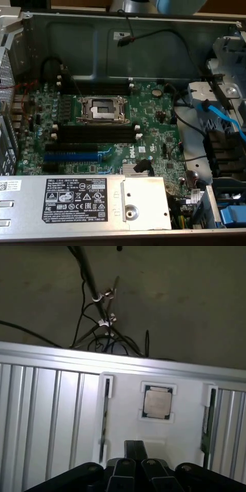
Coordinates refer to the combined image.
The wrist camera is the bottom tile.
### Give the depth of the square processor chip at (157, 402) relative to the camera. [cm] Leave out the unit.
32.4

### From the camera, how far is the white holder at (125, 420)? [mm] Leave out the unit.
336

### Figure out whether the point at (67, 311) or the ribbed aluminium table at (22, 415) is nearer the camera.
ribbed aluminium table at (22, 415)

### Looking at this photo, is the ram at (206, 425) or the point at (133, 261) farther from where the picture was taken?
point at (133, 261)

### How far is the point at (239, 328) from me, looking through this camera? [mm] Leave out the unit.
1214

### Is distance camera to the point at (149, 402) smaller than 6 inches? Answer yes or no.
No.

